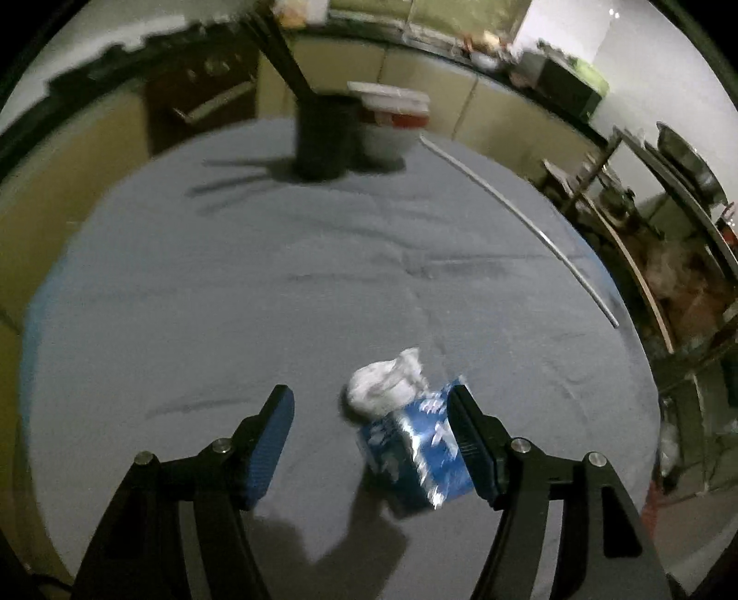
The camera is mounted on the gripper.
Could you estimate how far the white wad at pixel (385, 386) is from the camera? [centimetres] Answer in a sentence. -> The image puts the white wad at pixel (385, 386) at a depth of 16.2 cm.
What's the depth to the dark stand at pixel (323, 139)? [centimetres] Answer in a sentence. -> The camera's distance to the dark stand at pixel (323, 139) comes out to 26.3 cm.
Check whether the blue carton at pixel (415, 448) lies at a greater depth than the counter at pixel (231, 300). -> no
What depth does the camera see the spot at (559, 268) at? [centimetres] Answer in a sentence. -> The spot at (559, 268) appears at a camera distance of 33.9 cm.
At what distance from the camera does the spot at (515, 434) appear? [centimetres] Answer in a sentence. -> Relative to the camera, the spot at (515, 434) sits at a depth of 19.8 cm.
